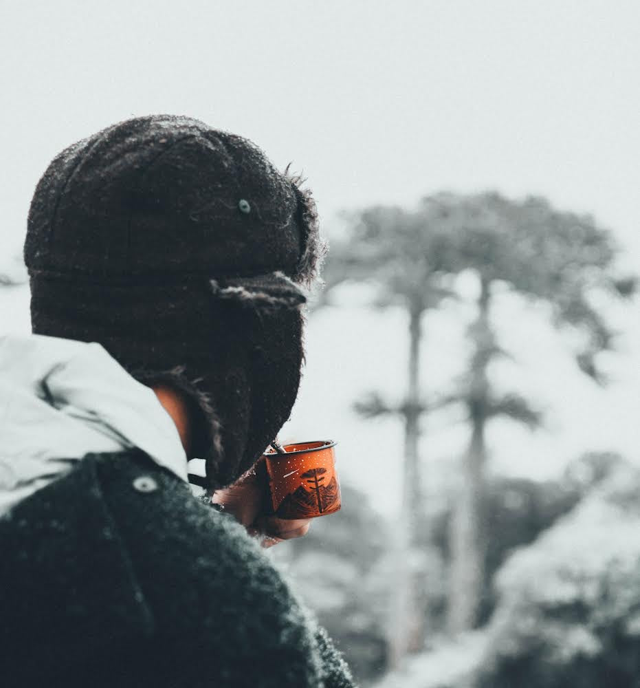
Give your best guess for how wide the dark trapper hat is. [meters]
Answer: 0.3
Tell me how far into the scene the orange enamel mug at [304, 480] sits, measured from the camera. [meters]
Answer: 1.4
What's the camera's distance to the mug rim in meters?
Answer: 1.3
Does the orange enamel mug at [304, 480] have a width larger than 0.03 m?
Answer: Yes.
